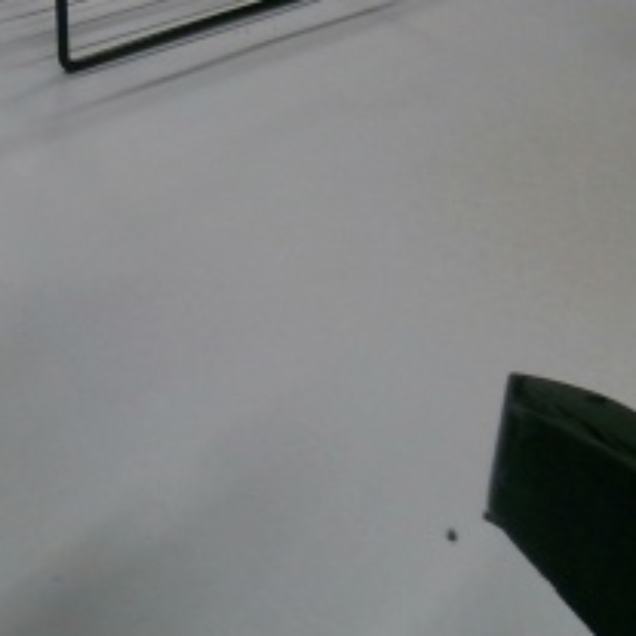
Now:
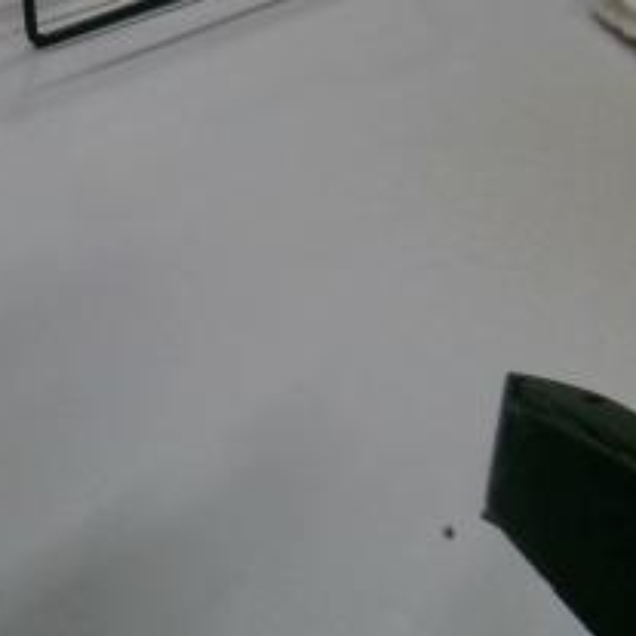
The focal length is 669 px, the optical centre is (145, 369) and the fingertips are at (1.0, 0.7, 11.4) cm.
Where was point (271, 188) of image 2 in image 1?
[290, 205]
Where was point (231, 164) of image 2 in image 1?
[254, 183]
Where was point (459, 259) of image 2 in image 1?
[469, 271]
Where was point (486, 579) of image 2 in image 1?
[490, 581]
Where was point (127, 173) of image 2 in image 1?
[156, 190]
